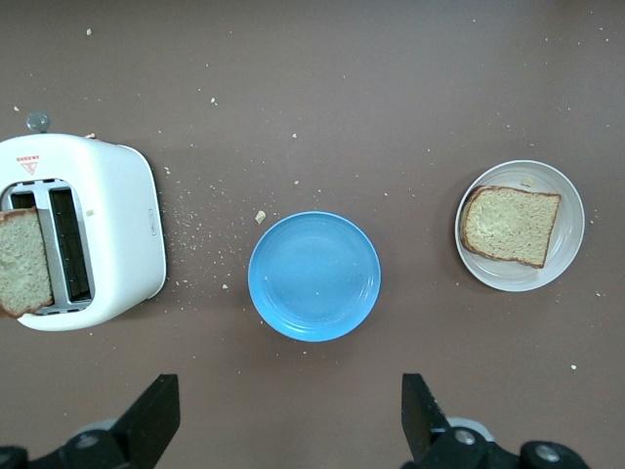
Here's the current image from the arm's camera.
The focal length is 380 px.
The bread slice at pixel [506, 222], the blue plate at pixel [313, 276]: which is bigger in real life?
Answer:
blue plate
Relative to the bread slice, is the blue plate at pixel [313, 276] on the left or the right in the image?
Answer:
left
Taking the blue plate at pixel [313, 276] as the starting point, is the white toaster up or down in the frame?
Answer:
up
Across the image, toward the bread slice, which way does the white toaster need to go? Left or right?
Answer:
right
